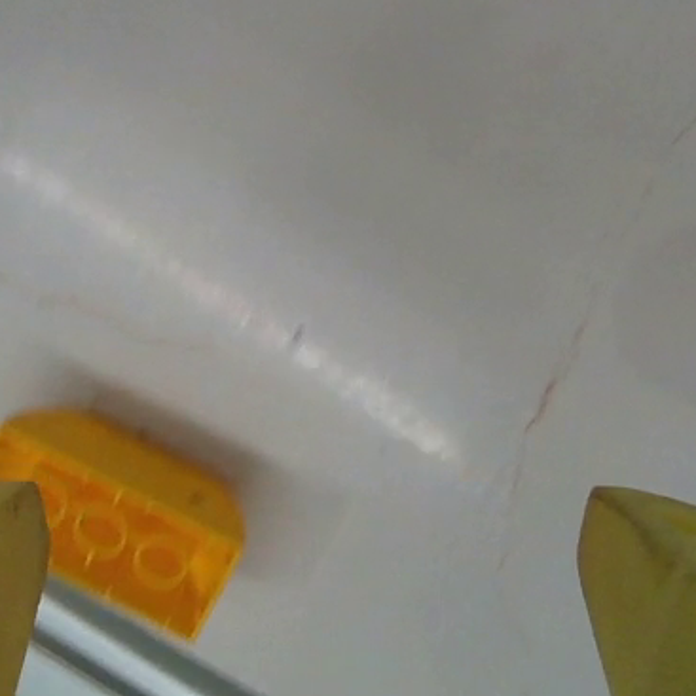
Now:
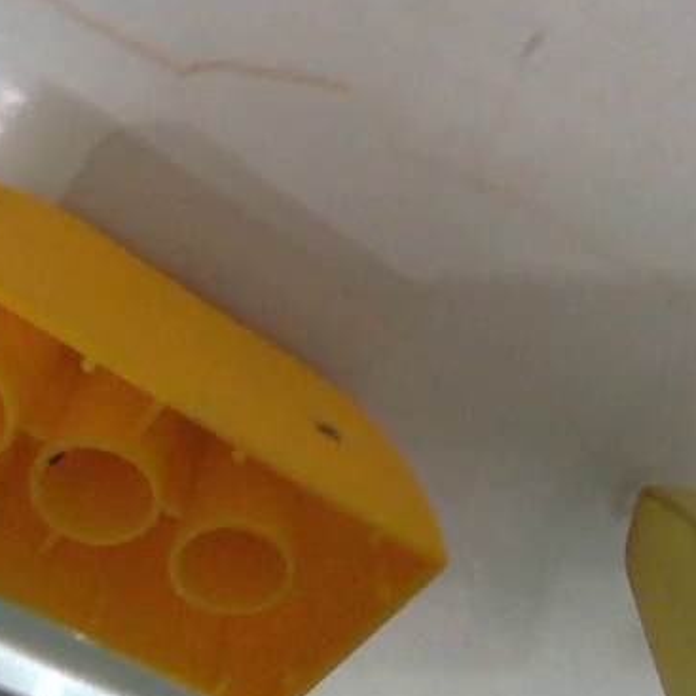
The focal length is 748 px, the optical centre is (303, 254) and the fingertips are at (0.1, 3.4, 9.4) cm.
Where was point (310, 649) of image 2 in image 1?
[199, 600]
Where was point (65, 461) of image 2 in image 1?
[86, 521]
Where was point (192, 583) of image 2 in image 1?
[145, 573]
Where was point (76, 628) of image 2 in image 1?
[103, 593]
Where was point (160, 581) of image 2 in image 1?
[132, 573]
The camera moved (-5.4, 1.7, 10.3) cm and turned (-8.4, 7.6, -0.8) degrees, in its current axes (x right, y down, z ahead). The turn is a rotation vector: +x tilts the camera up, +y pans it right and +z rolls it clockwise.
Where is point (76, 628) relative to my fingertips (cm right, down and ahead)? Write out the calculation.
Match in image 1: (103, 593)
Lens distortion: small
With the camera's turn undone = (103, 593) rotated by (8.4, -7.6, 0.8) degrees = (2, 477)
Parallax in y = 477 - 628 = -151 px
Pixels from centre = 477 - 254 = 223 px
Depth = (focal length × move down - pixels from centre × move ahead) / parallax = (748 × 1.7 - 223 × 10.3) / (-151) = (1271.6 - 2296.9) / (-151) = -1025.3 / (-151) = 6.8 cm
Right of the camera = (x - centre x) × depth / focal length = (76 - 303) × 6.8 / 748 = -2.1 cm
Down from the camera = (y - centre y) × depth / focal length = (628 - 254) × 6.8 / 748 = 3.4 cm
From the fingertips = (right, down, depth) - fingertips = (-2.1, 3.4, 6.8) - (0.1, 3.4, 9.4) = (-2.2, 0.0, -2.6) cm
Would the fingertips close on that exact spot? maybe
